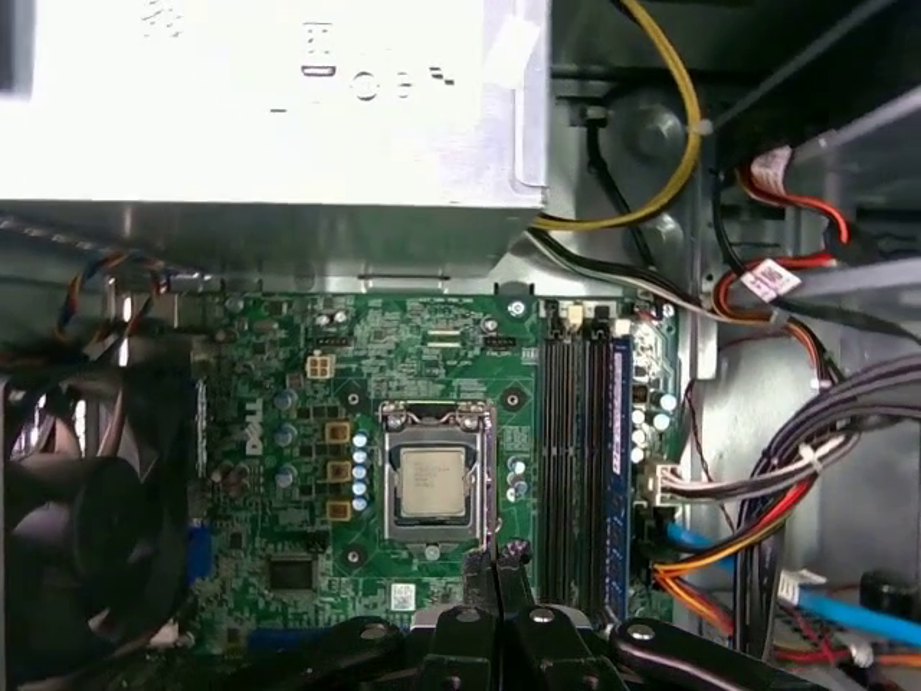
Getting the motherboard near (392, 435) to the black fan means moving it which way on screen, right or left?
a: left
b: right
a
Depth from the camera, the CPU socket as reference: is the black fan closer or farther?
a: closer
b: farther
a
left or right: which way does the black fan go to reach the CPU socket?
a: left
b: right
b
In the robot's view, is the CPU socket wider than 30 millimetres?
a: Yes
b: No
a
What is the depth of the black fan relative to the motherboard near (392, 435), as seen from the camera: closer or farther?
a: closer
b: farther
a
